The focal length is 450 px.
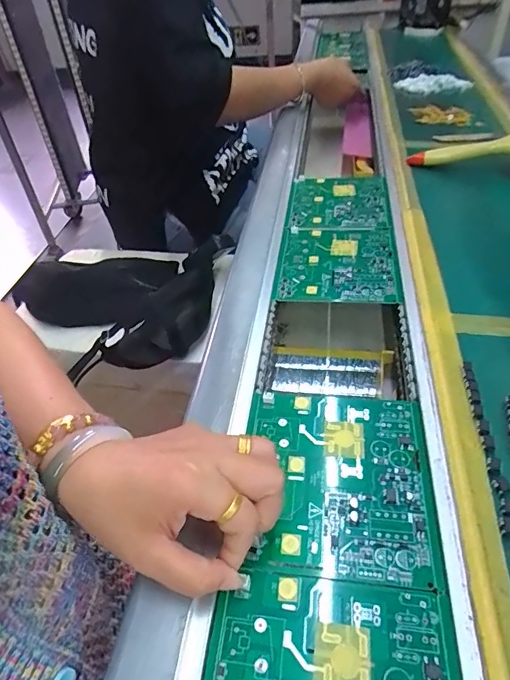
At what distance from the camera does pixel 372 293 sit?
43.0 cm

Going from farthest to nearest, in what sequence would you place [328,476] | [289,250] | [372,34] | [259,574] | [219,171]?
[372,34], [219,171], [289,250], [328,476], [259,574]

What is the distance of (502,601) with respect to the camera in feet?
0.749

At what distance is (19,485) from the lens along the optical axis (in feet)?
0.760

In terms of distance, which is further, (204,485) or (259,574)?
(259,574)

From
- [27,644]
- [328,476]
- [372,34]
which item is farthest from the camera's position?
[372,34]

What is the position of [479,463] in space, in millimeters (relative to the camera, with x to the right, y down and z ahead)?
(140, 77, 281)

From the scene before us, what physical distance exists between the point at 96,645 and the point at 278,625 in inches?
4.88

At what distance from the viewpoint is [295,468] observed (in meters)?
0.307

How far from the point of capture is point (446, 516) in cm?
26.9

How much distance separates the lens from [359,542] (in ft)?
0.879

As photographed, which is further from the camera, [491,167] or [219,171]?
[219,171]

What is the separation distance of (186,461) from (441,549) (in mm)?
157

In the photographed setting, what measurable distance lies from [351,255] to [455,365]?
0.614 ft

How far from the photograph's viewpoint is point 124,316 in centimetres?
80.6

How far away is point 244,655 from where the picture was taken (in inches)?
9.17

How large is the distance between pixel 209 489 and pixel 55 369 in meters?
0.175

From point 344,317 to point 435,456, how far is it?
0.320 metres

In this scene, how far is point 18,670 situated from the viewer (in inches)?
8.56

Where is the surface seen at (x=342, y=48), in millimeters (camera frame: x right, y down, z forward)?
(253, -847, 1305)

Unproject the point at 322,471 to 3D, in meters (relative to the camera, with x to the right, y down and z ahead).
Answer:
(0.046, 0.089, 0.304)

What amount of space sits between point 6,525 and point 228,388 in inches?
6.95

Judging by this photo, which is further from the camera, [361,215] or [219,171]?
[219,171]
